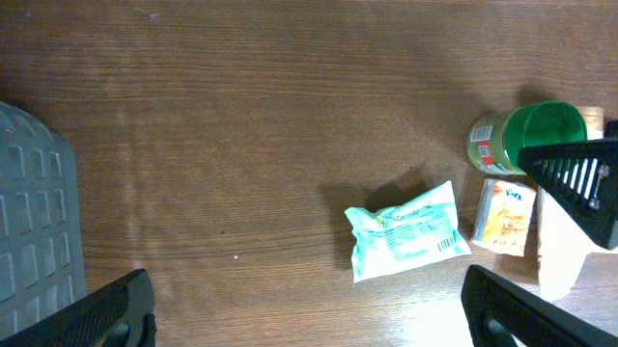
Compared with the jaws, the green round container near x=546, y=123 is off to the right.
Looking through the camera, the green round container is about 27.8cm away.
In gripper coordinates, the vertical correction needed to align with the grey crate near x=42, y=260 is 8.8cm down.
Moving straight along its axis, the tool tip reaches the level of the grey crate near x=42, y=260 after 10.8cm.
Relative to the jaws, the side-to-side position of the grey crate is 19.9cm to the left.
